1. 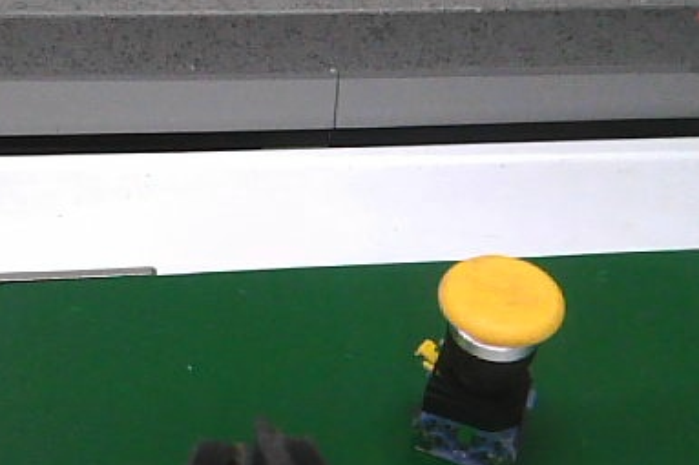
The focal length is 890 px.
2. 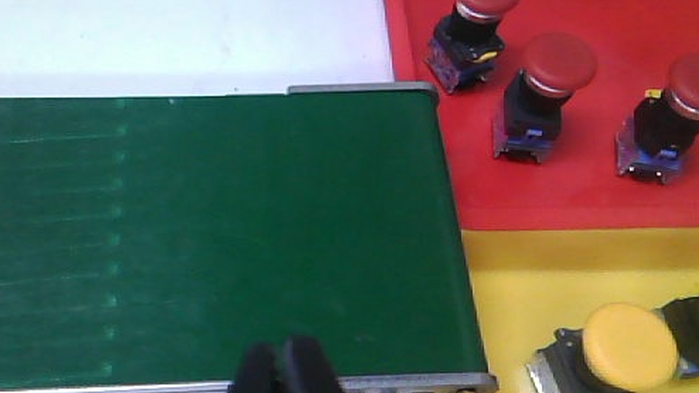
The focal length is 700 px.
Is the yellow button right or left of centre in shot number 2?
Right.

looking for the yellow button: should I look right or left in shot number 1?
Right.

